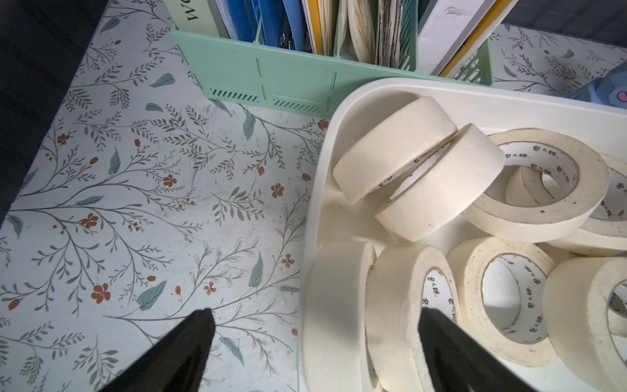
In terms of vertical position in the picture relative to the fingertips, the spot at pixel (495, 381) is further down.
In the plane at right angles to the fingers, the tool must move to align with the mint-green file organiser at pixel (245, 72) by 7.5 centimetres left and 9.1 centimetres up.
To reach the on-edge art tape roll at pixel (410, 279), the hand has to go right.
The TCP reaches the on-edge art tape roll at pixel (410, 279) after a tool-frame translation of 7.2 centimetres right, 3.7 centimetres down and 5.6 centimetres forward.
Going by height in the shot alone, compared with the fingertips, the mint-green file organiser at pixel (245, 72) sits higher.
